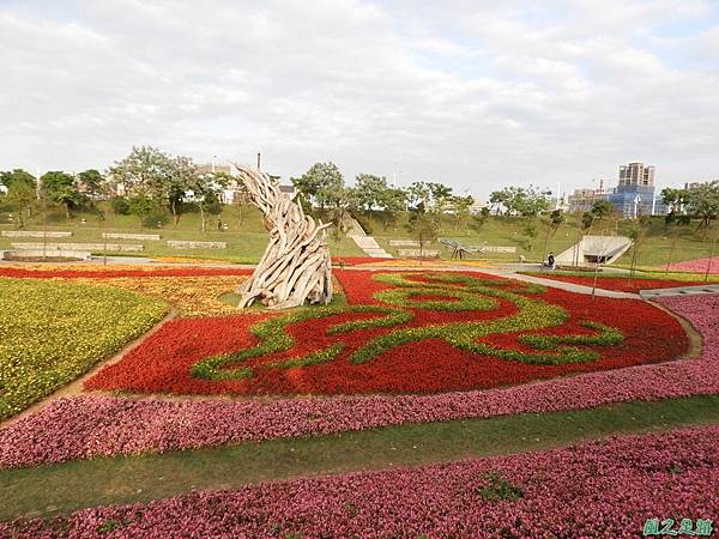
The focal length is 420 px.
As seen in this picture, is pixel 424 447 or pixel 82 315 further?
pixel 82 315

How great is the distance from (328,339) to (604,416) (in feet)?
23.3

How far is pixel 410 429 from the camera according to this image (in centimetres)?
751

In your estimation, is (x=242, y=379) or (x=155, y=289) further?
(x=155, y=289)

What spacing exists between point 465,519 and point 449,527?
26cm

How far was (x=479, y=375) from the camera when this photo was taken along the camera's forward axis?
10.0 m

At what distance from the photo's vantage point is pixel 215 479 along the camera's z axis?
235 inches

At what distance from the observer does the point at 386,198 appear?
67188 millimetres

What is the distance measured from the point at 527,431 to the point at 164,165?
64.1 metres

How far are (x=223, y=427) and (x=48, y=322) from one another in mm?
9257

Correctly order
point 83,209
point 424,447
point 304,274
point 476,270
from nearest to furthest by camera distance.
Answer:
point 424,447
point 304,274
point 476,270
point 83,209

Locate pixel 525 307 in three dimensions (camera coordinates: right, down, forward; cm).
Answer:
(706, 161, 1783)

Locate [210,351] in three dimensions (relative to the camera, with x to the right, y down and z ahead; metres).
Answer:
(-3.96, 2.18, 11.11)

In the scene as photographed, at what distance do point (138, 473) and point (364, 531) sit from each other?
11.8 ft

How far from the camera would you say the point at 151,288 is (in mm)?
19781

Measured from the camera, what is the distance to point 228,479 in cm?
597

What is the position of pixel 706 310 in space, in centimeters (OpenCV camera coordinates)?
(1501, 179, 1812)

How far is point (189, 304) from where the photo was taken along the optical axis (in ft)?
54.9

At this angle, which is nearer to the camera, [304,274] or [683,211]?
[304,274]

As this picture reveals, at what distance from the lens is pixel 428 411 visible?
26.2ft

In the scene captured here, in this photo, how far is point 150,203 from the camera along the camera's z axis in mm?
52750

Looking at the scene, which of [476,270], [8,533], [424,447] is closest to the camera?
[8,533]

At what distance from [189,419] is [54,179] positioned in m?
63.2
